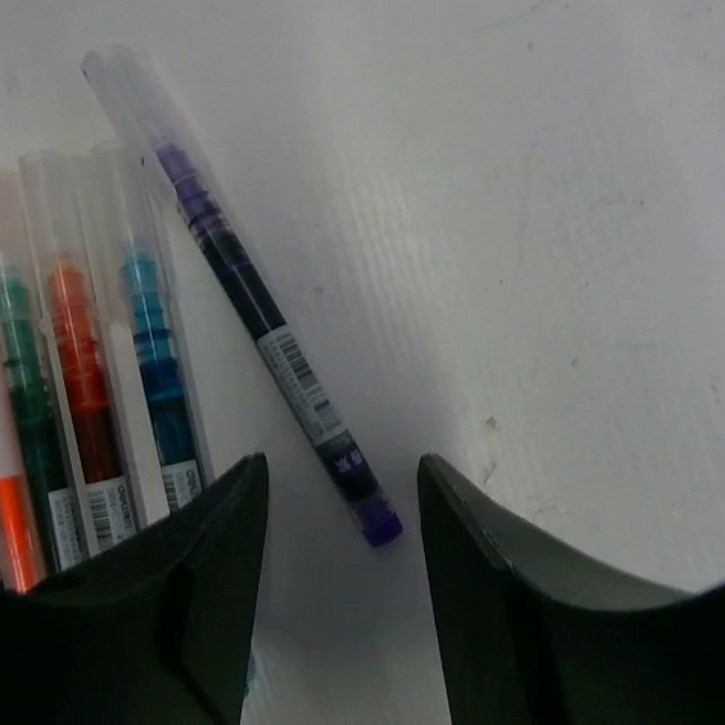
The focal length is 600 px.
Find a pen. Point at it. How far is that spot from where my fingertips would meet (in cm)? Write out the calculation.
Where the fingertips would meet: at (341, 439), depth ~ 14.9 cm
Pen: at (132, 98), depth ~ 15.8 cm
Forward = object depth - fingertip depth = 15.8 - 14.9 = 0.9 cm
Right of the fingertips ~ -5.5 cm
Down from the fingertips ~ -8.9 cm
Total distance = sqrt(forward**2 + right**2 + down**2) = sqrt(0.9**2 + (-5.5)**2 + (-8.9)**2) = 10.5 cm
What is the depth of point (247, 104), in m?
0.157
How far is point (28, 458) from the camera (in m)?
0.148
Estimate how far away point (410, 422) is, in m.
0.153
